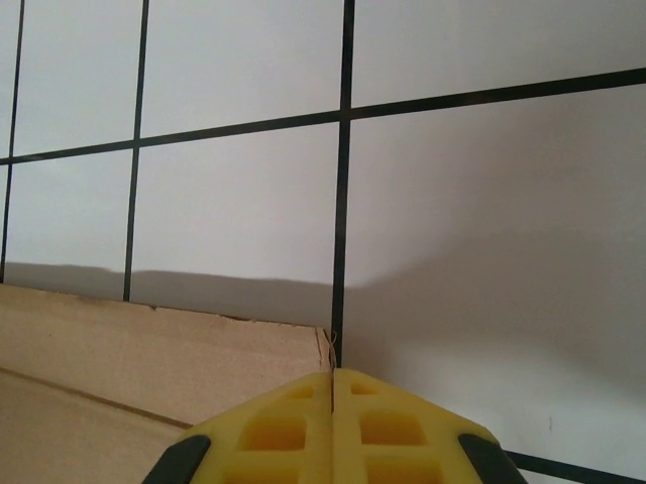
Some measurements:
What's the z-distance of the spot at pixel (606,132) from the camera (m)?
0.100 m
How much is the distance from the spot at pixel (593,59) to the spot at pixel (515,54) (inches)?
0.7 in
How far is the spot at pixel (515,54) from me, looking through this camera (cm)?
11.1 cm
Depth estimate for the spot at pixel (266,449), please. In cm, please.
7.2 cm
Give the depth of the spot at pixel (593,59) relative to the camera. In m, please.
0.103 m
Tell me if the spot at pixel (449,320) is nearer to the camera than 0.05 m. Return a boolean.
false
